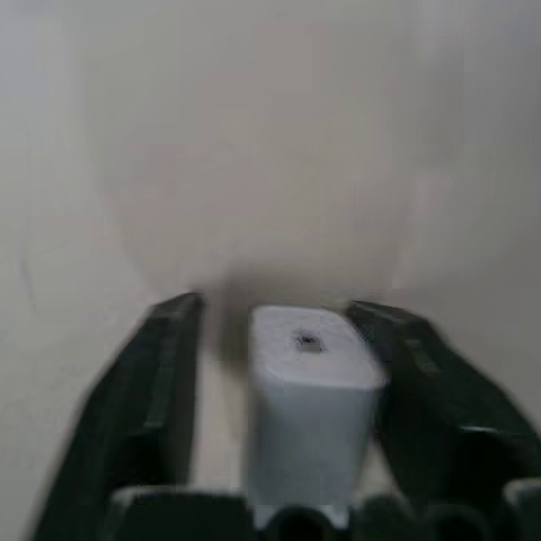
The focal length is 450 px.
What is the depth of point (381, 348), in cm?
8.3
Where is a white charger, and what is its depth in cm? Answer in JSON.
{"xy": [315, 395], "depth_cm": 7.4}
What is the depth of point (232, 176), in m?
0.101
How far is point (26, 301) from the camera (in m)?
0.108
